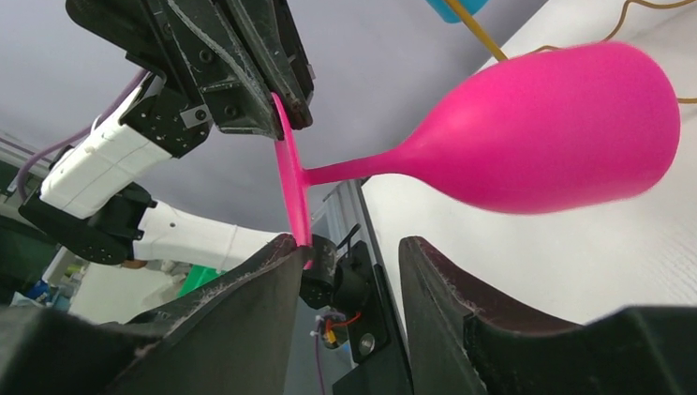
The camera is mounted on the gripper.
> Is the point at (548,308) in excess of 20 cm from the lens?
yes
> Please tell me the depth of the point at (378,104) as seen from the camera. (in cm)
approx. 75.7 cm
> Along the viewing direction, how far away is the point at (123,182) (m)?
approx. 0.408 m
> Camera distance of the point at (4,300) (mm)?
approx. 2414 mm
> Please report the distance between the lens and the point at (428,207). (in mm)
approx. 618 mm
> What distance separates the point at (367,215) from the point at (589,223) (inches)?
approx. 15.2 in
